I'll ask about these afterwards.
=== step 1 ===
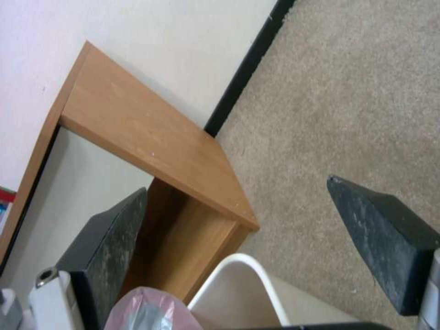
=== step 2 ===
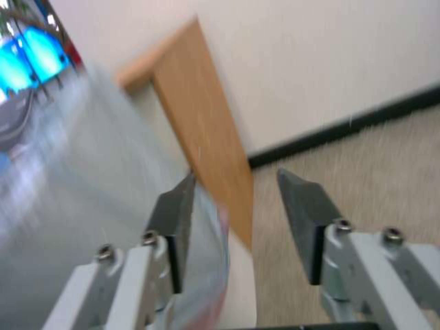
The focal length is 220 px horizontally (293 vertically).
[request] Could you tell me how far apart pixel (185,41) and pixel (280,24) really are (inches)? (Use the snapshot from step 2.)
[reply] About 11.2 in
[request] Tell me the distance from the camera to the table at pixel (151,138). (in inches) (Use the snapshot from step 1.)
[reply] About 17.4 in
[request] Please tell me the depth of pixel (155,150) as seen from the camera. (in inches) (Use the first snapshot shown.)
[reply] About 16.6 in
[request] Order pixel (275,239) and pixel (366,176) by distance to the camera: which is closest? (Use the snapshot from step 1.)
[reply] Pixel (366,176)
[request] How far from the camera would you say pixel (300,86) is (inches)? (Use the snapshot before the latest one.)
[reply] About 23.5 in
